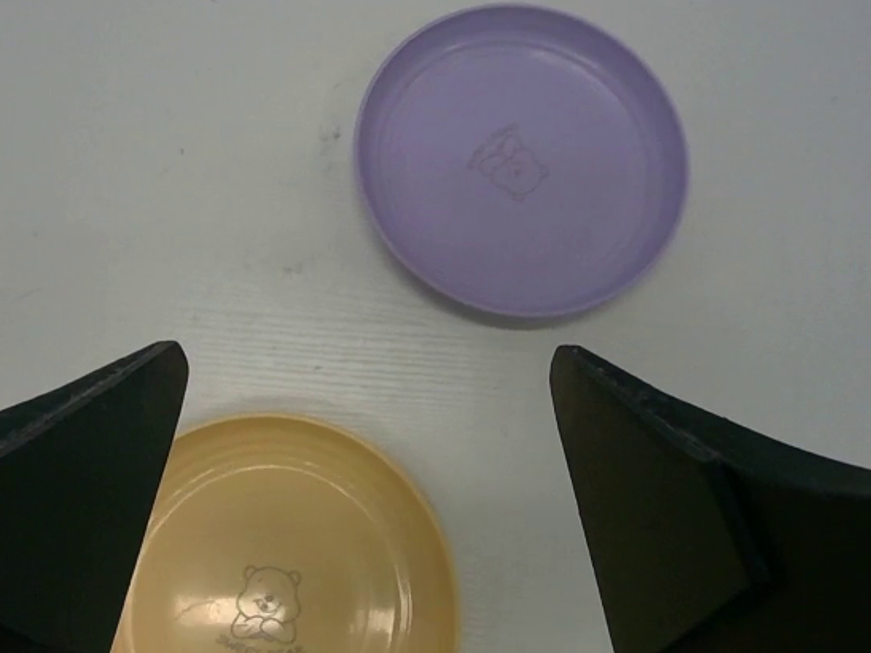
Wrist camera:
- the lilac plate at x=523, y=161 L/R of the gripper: right
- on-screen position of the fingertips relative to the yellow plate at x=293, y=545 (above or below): above
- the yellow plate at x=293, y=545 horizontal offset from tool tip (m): 0.05 to the left
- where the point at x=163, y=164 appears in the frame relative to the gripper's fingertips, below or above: above
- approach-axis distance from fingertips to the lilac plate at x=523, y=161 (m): 0.22
